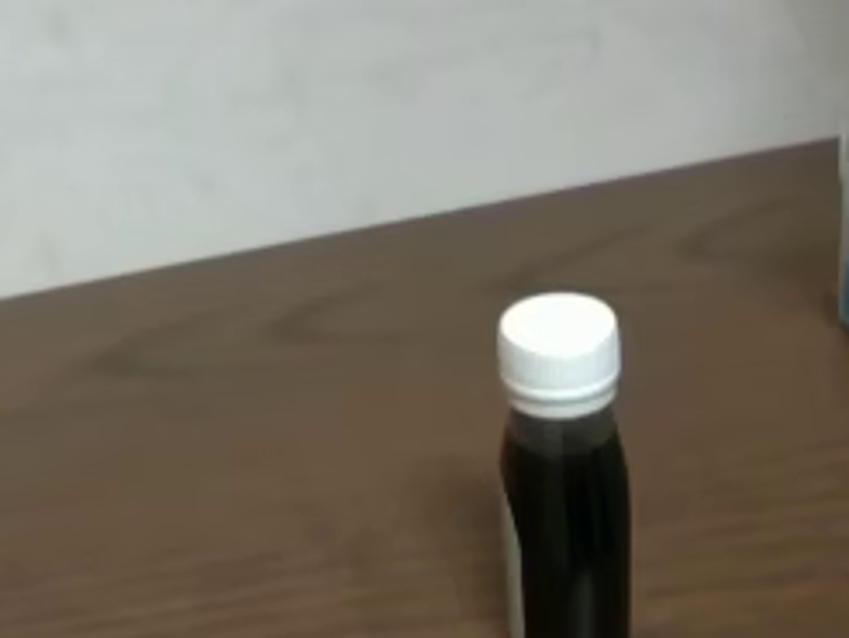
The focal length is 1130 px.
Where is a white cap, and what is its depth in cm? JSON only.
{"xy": [560, 325], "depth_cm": 27.8}
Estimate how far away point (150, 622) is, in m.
0.374
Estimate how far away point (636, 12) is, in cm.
59.4
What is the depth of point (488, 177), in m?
0.625
